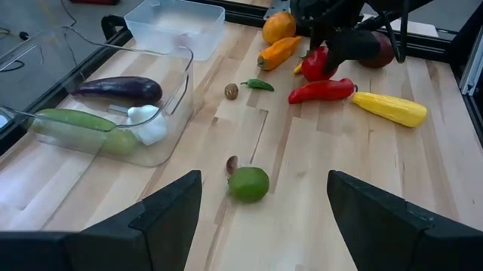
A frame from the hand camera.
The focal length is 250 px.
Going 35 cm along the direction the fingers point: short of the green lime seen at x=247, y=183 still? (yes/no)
no
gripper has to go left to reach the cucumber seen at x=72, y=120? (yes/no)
yes
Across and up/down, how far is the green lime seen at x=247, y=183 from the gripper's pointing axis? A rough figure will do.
left 1 cm and down 10 cm
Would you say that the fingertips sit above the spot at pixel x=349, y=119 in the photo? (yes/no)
no
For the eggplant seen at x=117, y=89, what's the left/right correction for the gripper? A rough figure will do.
left 22 cm
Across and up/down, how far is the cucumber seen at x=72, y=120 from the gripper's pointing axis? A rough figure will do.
left 26 cm and down 4 cm
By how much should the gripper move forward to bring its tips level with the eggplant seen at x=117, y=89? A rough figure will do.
32 cm
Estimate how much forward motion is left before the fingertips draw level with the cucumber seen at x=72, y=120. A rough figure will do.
24 cm
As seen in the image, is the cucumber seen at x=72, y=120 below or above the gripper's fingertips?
above
